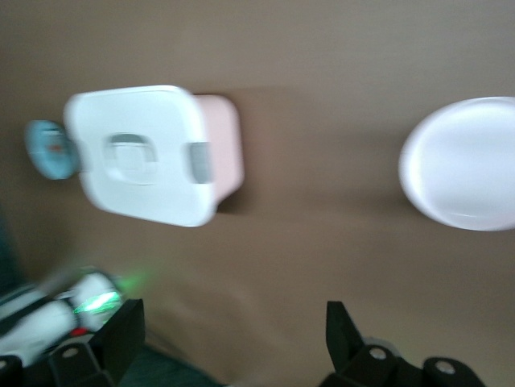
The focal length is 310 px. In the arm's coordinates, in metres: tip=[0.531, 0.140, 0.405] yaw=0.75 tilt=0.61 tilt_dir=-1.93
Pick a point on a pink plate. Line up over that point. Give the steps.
Pink plate: pixel (463, 166)
Where the gripper would land: (386, 150)
Gap right in the image ≈ 0.106 m
Gap up in the image ≈ -0.011 m
Image right, in the arm's axes = (cos(yaw), sin(yaw)) = (cos(0.75), sin(0.75)) = (0.732, 0.682)
Image up, in the arm's axes = (-sin(yaw), cos(yaw)) = (-0.682, 0.732)
Move = gap right × image right + gap up × image up = 0.106 × (0.732, 0.682) + (-0.011) × (-0.682, 0.732) = (0.085, 0.064) m
Target = tip + move = (0.531, 0.140) + (0.085, 0.064) = (0.616, 0.204) m
Distance to move = √(0.085² + 0.064²) = 0.106 m
Lined up before the move (within 0.02 m)? 0.106 ≥ 0.02, so no
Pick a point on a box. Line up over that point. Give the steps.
Box: pixel (144, 152)
Where the gripper would land: (386, 150)
Gap right in the image ≈ -0.371 m
Gap up in the image ≈ -0.012 m
Image right, in the arm's axes = (cos(yaw), sin(yaw)) = (cos(0.75), sin(0.75)) = (0.732, 0.682)
Image up, in the arm's axes = (-sin(yaw), cos(yaw)) = (-0.682, 0.732)
Move = gap right × image right + gap up × image up = -0.371 × (0.732, 0.682) + (-0.012) × (-0.682, 0.732) = (-0.263, -0.262) m
Target = tip + move = (0.531, 0.140) + (-0.263, -0.262) = (0.268, -0.122) m
Distance to move = √((-0.263)² + (-0.262)²) = 0.371 m
Lined up before the move (within 0.02 m)? 0.371 ≥ 0.02, so no
